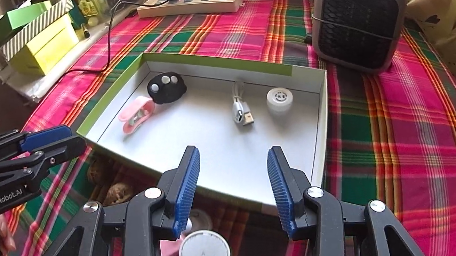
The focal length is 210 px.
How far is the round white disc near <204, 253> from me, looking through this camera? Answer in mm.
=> 112
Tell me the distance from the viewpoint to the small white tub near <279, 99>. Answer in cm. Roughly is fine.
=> 21
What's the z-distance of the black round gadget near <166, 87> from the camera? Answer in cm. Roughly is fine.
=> 24
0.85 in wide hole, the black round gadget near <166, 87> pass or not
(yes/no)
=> no
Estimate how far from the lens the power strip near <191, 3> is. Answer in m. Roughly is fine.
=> 0.42
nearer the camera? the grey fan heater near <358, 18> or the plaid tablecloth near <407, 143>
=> plaid tablecloth
